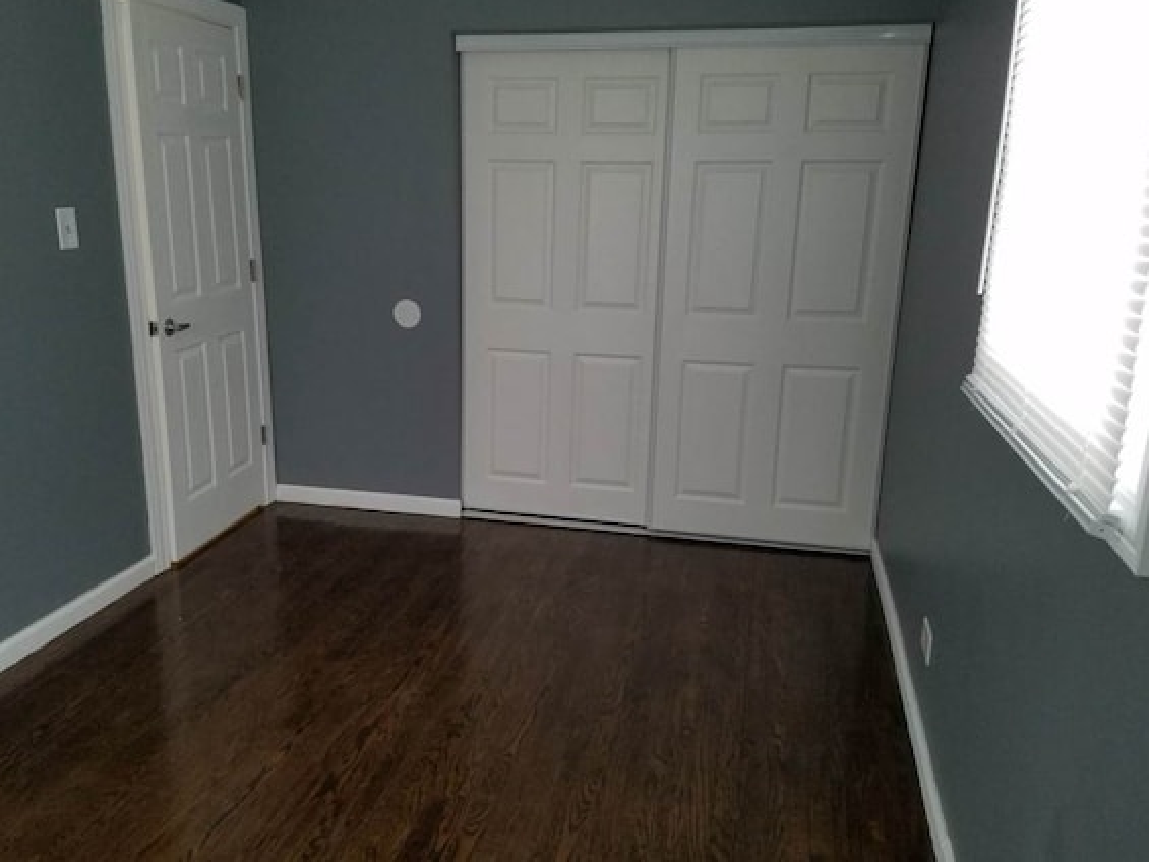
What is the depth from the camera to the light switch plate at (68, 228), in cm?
271.1
